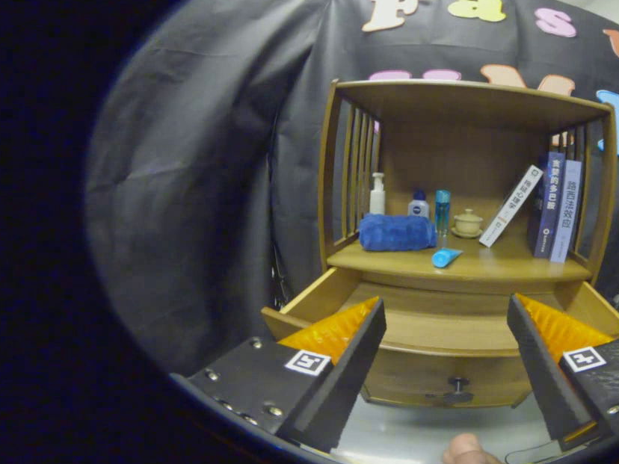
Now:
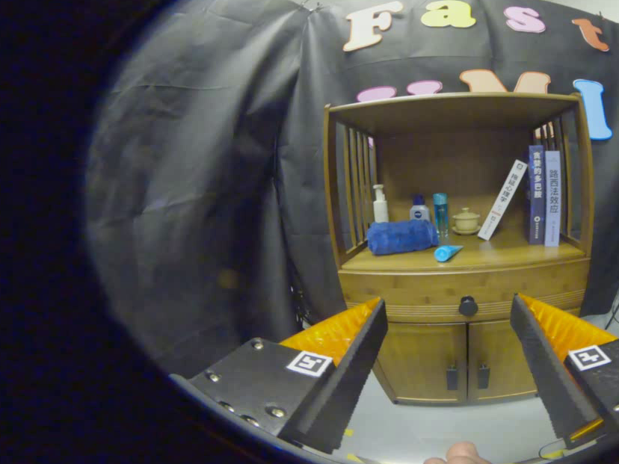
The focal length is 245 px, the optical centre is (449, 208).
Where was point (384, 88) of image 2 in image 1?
[399, 72]
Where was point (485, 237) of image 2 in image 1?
[487, 244]
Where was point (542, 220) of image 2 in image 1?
[551, 234]
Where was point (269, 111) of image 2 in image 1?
[275, 84]
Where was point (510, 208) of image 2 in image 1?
[518, 216]
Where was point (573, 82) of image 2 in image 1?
[597, 92]
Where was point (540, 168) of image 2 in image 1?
[558, 178]
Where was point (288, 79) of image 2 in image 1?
[300, 53]
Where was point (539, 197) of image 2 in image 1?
[552, 209]
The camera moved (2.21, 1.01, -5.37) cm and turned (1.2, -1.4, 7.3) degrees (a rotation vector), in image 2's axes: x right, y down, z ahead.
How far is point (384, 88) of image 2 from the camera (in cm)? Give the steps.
Same point in image 1: (399, 72)
Lens distortion: too large to triangulate
Estimated depth ≈ 80.0 cm
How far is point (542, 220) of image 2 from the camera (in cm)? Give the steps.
Same point in image 1: (551, 234)
Lens distortion: too large to triangulate
Estimated depth ≈ 56.9 cm
